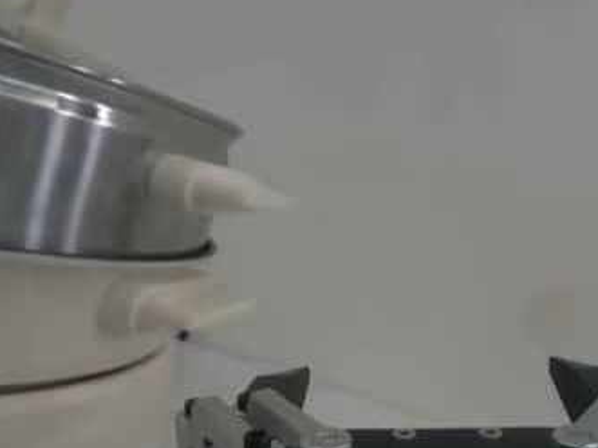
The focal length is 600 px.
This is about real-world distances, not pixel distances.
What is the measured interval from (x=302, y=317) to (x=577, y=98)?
0.35 meters

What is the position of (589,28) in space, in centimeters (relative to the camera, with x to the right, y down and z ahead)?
(28.1, -19.1, 54.0)

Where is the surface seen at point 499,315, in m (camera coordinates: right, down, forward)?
(0.200, 0.091, 0.569)

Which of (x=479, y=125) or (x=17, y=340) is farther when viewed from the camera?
(x=479, y=125)

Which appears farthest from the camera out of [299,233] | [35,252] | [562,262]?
[299,233]

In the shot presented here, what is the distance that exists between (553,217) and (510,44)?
0.18 m

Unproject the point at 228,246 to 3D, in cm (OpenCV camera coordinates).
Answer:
(-7.0, 2.4, 64.8)

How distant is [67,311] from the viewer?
10.18 inches

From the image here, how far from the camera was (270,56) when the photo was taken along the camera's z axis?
64.5 cm

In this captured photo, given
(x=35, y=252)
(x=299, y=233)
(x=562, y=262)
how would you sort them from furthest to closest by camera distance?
(x=299, y=233) → (x=562, y=262) → (x=35, y=252)

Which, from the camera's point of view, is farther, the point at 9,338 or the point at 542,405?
the point at 542,405

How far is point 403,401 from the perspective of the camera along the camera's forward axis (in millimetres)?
597

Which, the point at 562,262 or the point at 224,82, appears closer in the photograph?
the point at 562,262

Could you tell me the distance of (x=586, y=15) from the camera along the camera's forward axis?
0.54 metres

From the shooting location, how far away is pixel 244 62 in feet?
2.14

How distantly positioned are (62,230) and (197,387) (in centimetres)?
32.1

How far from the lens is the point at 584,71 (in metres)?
0.54

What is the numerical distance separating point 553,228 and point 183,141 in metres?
0.39

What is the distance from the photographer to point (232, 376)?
0.58 metres

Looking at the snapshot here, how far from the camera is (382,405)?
0.58 meters

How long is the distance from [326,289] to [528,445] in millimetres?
470

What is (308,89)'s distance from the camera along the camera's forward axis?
2.068 feet

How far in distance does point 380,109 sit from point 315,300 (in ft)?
0.68
